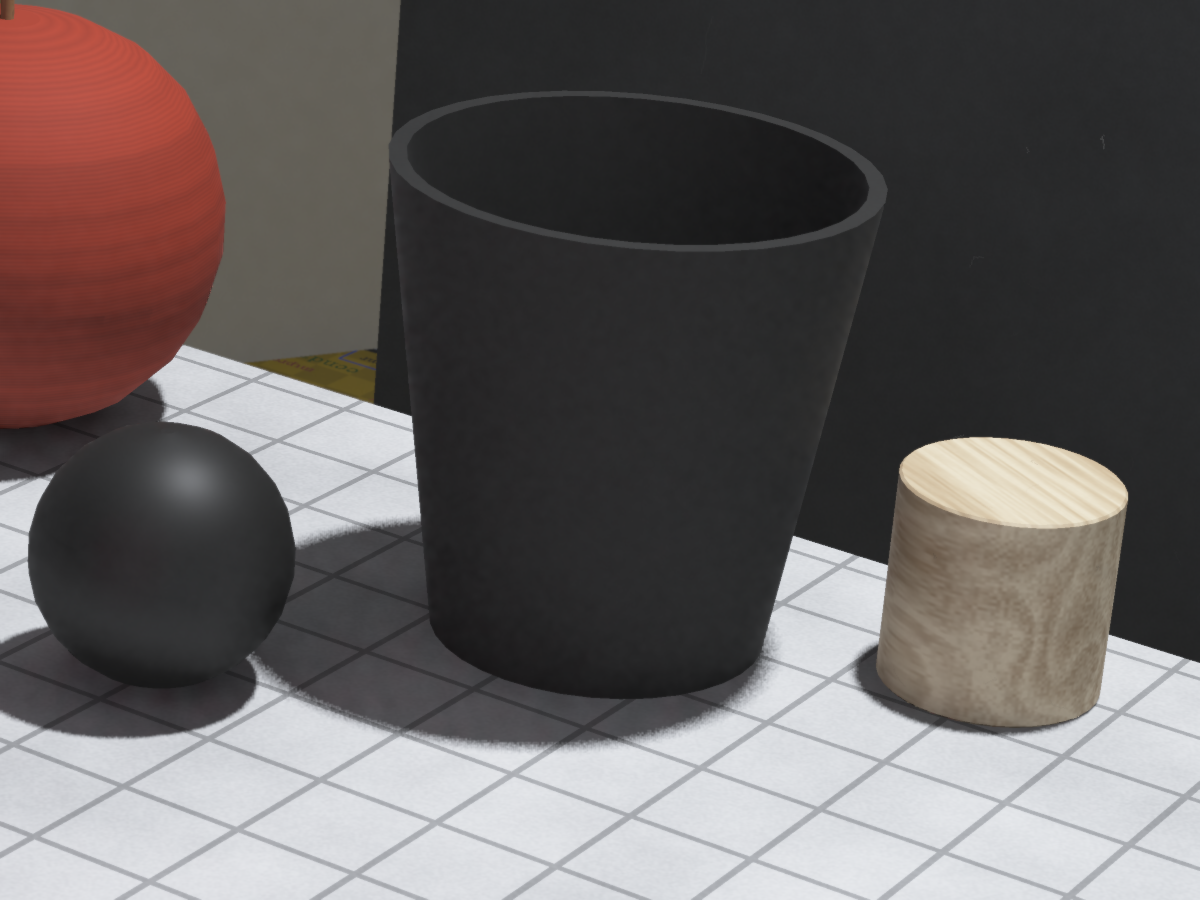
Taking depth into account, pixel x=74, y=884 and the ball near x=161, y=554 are 0.061 m apart.
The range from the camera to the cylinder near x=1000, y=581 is 0.659 m.
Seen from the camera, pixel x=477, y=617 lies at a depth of 0.668 m.
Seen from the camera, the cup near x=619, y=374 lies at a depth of 0.635 m.
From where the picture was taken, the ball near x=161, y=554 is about 0.631 m away.
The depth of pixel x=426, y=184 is 0.644 m.
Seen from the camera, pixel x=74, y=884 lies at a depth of 0.593 m.
